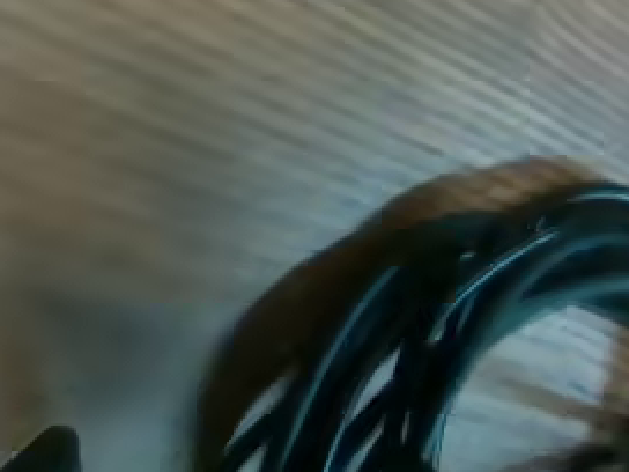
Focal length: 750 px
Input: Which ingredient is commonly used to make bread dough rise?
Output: Yeast.
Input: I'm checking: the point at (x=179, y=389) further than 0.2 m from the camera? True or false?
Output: False.
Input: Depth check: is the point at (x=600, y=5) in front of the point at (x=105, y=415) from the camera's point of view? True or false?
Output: False.
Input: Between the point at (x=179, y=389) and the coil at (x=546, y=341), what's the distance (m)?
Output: 0.073
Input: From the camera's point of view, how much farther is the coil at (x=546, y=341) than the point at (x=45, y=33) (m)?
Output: 0.060
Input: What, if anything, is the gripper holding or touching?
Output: The gripper does not appear to be holding or touching anything in view.
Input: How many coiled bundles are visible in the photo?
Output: There is one coiled bundle visible.
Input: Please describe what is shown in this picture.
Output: The picture is a blurry close-up of a coiled dark cable lying on a surface with a streaked, wood-like grain.
